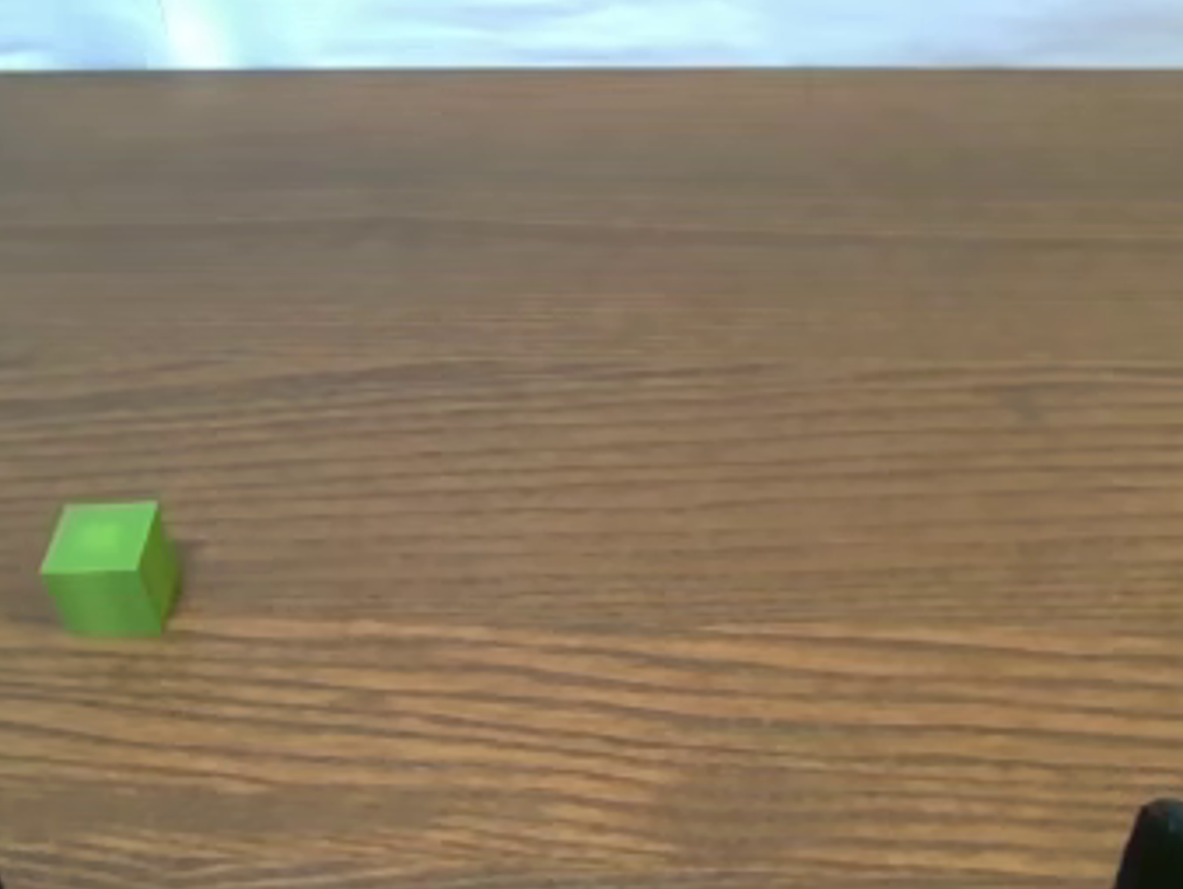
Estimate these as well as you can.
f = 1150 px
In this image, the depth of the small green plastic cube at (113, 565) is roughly 309 millimetres.
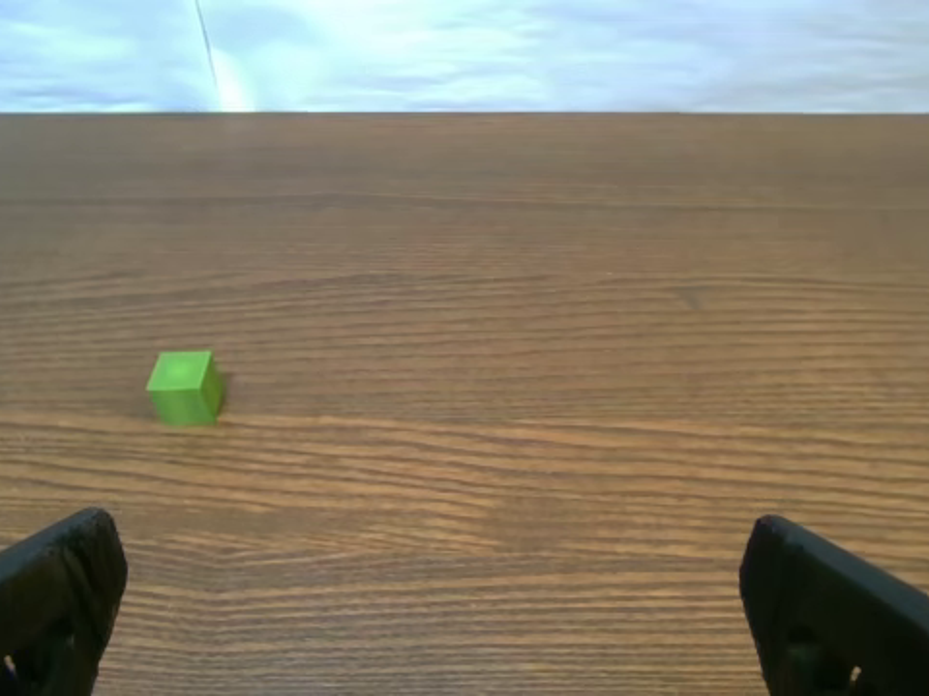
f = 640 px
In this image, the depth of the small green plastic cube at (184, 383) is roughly 309 millimetres.
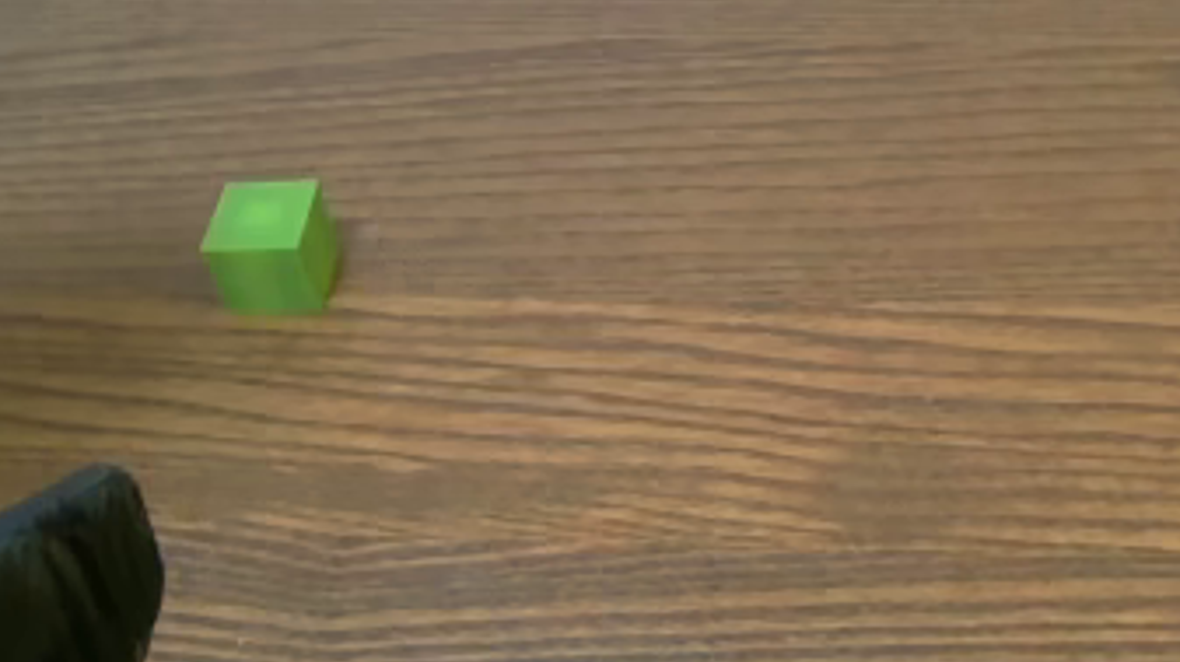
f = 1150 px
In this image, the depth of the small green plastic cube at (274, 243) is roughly 308 millimetres.
